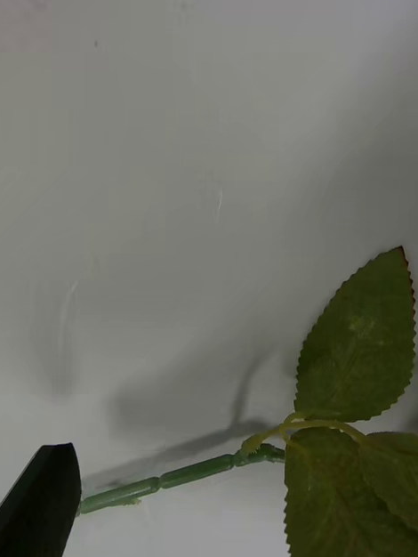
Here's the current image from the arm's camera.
- Do you think the surface at column 398, row 119 or the surface at column 121, row 383 is closer to the camera?
= surface at column 398, row 119
- how far away is the surface at column 338, row 277 from the camera in this shot
I need it in m. Leave out the unit.
= 0.103
- Please tell me the depth of the surface at column 189, row 34 as seen from the camera. I need it in m. Leave out the unit.
= 0.079
- The surface at column 44, row 326 further away than the surface at column 168, row 13? Reply YES or NO.
= YES
- Tell me how far into the scene the surface at column 131, row 464 sits, measured from the camera. I need it in m. Leave out the unit.
= 0.130
- From the surface at column 398, row 119, how far is the surface at column 44, row 326? I need it in m. Leave out the unit.
= 0.114
- Roughly how far is the surface at column 168, row 13 from the surface at column 189, row 34 in the actual scene? I need it in m. Leave out the unit.
= 0.006
